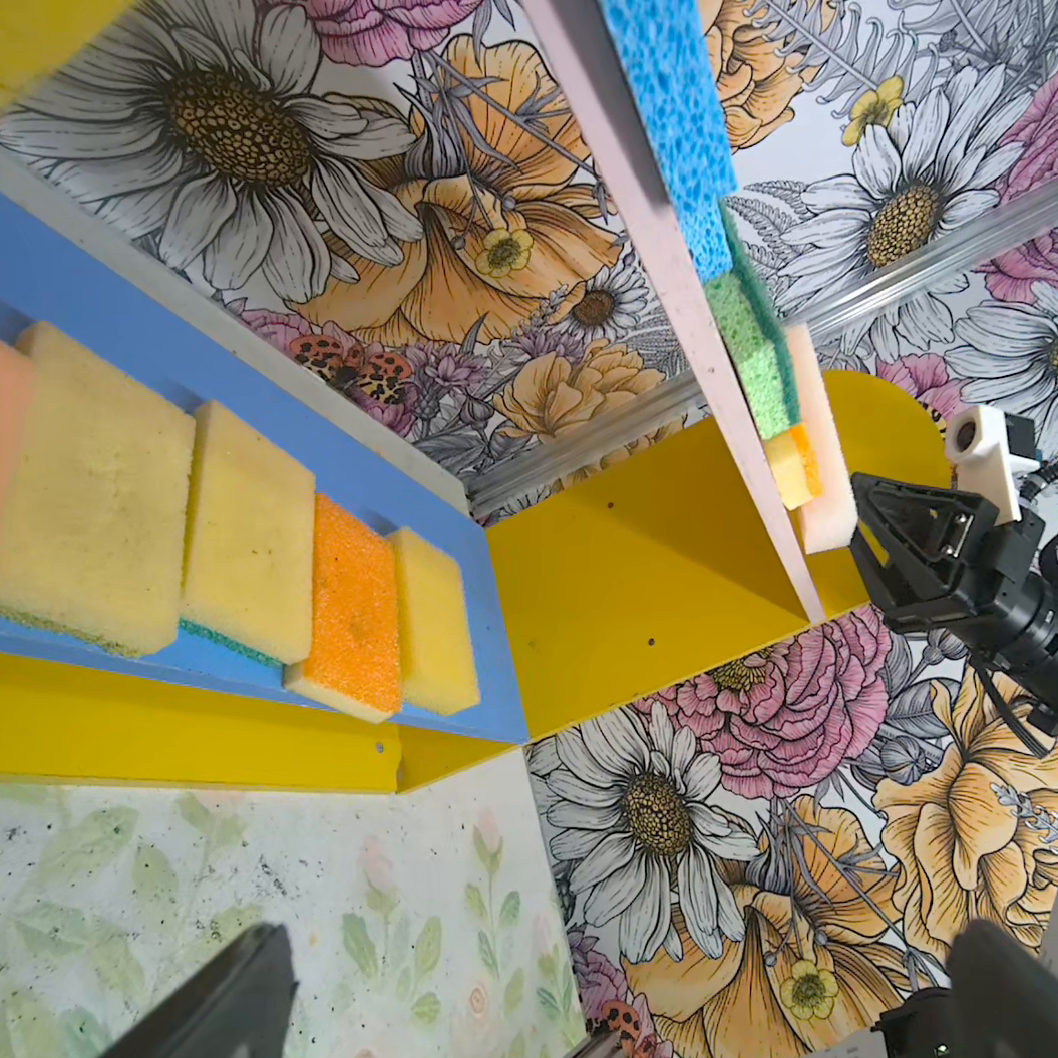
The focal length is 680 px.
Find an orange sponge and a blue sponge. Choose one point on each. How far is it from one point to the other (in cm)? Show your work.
Orange sponge: pixel (351, 670), depth ≈ 37.4 cm
Blue sponge: pixel (685, 97), depth ≈ 13.6 cm
Offset in the image plane ≈ 21.3 cm
Depth offset = 37.4 - 13.6 = 23.8 cm
Total distance = √(offset in the image plane² + depth offset²) = √(21.3² + 23.8²) = 31.9 cm
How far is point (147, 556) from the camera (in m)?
0.280
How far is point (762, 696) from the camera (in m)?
0.881
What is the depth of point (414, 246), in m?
0.687
